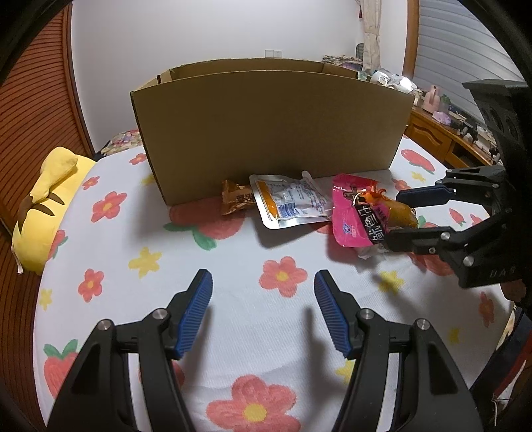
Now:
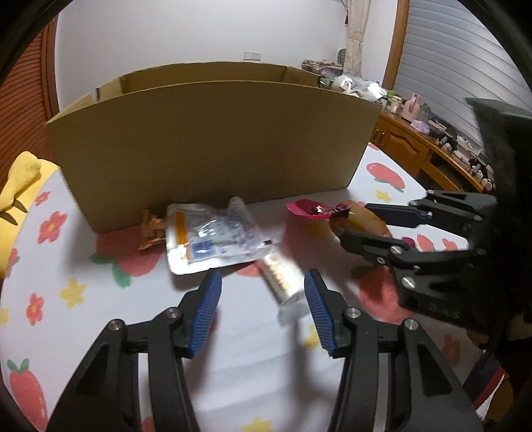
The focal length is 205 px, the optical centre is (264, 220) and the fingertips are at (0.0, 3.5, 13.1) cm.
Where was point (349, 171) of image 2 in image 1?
[390, 155]
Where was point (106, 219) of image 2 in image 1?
[183, 190]
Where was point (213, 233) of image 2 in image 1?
[295, 197]
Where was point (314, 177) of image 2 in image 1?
[362, 159]
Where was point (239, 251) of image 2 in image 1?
[316, 213]
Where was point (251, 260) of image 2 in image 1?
[327, 220]
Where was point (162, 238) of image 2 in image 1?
[247, 202]
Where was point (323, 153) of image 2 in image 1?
[371, 137]
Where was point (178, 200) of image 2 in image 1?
[256, 172]
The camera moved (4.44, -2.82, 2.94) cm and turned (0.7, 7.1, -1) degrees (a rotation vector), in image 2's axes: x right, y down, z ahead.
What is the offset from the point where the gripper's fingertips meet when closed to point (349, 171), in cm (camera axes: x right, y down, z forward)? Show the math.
Match in image 1: (390, 155)
Lens distortion: too large to triangulate
Depth by eye ~ 22.9 cm
Right of the camera ~ 10.3 cm
Down from the camera ~ -5.9 cm
From the fingertips = (right, down, depth) - fingertips = (10.3, -5.9, 22.9) - (0.0, 3.5, 13.1) = (10.3, -9.4, 9.8) cm
Between the fingers? no
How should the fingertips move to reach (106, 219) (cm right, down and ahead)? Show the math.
Match in image 1: (183, 190)
Lens distortion: too large to triangulate
Depth by eye ~ 14.9 cm
Right of the camera ~ -14.7 cm
Down from the camera ~ -0.1 cm
From the fingertips = (right, down, depth) - fingertips = (-14.7, -0.1, 14.9) - (0.0, 3.5, 13.1) = (-14.7, -3.6, 1.8) cm
Between the fingers? no
